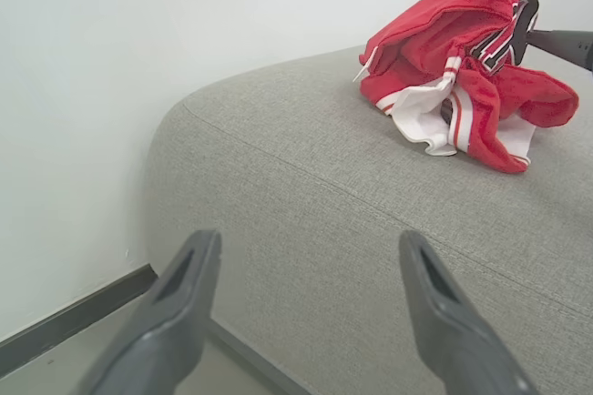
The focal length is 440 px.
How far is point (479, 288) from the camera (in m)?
0.331
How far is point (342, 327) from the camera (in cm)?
39.7
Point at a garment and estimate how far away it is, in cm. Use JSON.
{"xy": [443, 56], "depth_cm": 38.5}
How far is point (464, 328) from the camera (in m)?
0.106
